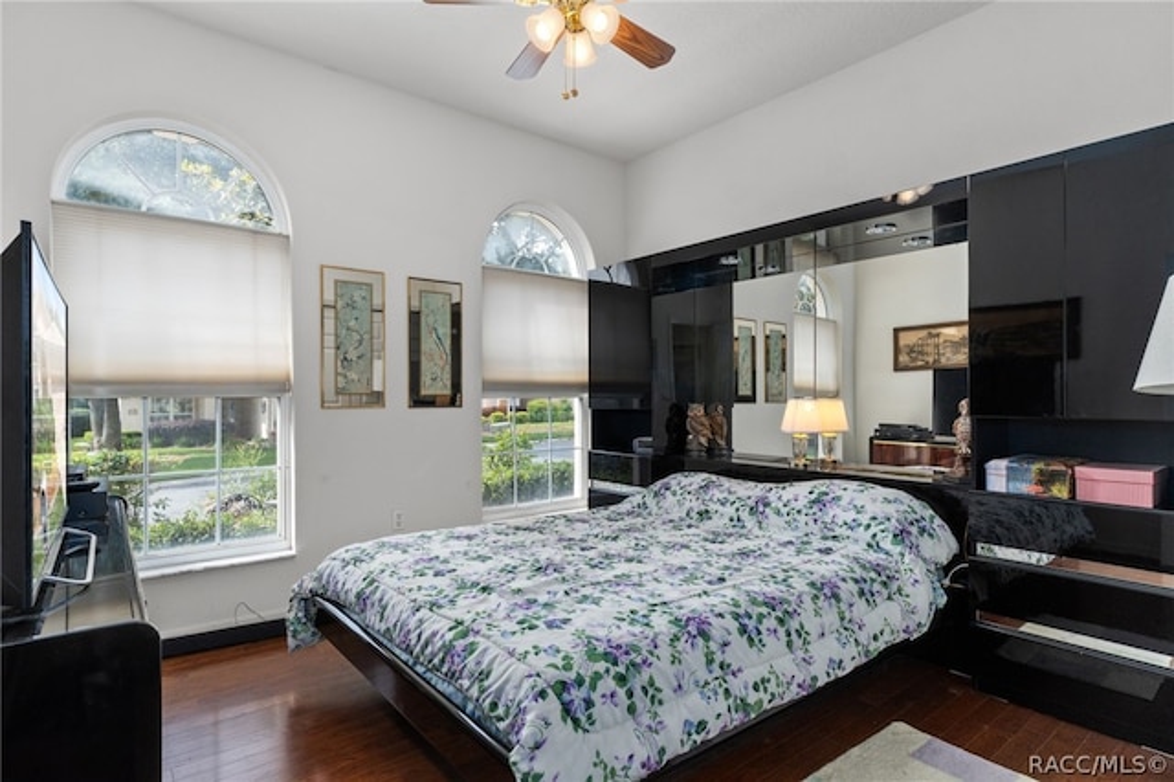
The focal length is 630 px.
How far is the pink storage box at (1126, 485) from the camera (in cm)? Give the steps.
Endpoints: (1074, 484), (1164, 487)
True span ≈ 35.2 cm
Span in the image = √((1164 - 1074)² + (487 - 484)²) = 90 px
Distance from the camera = focal length × true span / span in the image = 630 × 35.2 / 90 = 246.4 cm
